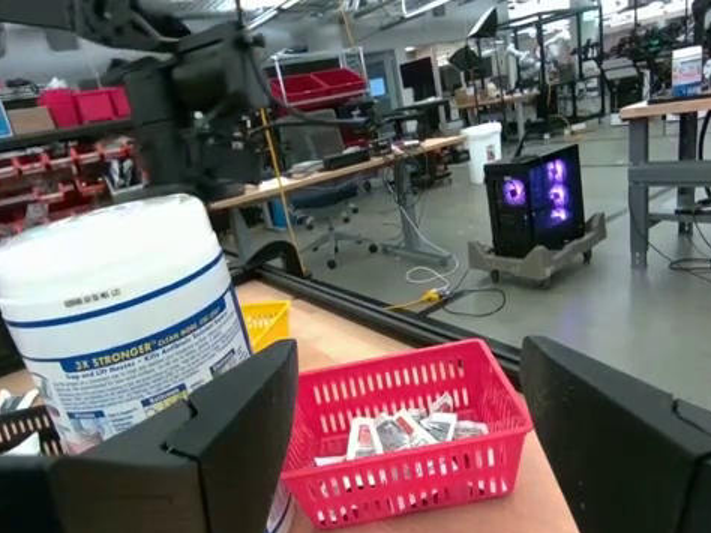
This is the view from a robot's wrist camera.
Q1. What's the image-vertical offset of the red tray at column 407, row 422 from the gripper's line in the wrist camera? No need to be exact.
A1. Down: 6 inches

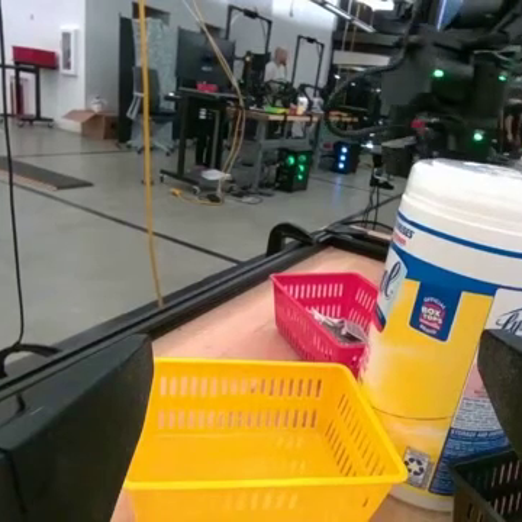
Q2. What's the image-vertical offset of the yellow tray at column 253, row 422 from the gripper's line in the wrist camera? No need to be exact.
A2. Down: 7 inches

